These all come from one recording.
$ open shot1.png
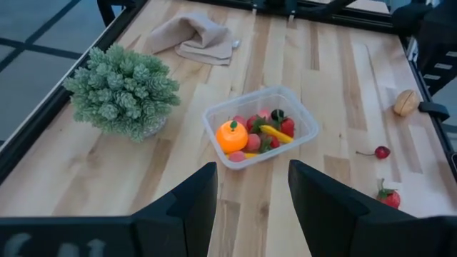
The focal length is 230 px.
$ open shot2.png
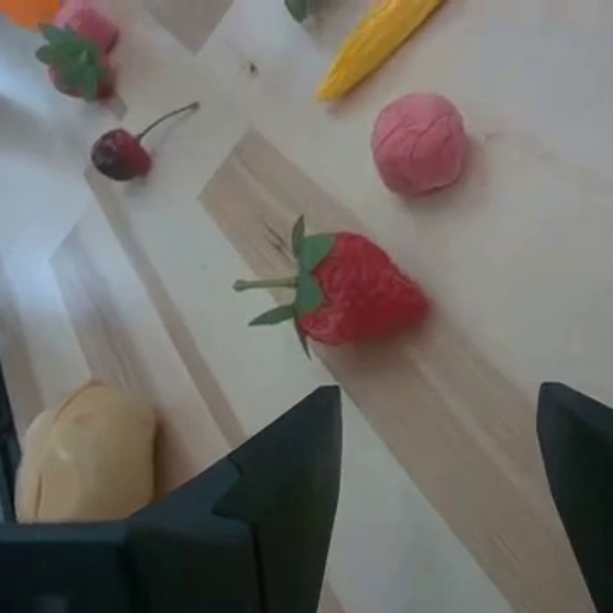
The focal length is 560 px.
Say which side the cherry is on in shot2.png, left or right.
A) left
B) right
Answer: A
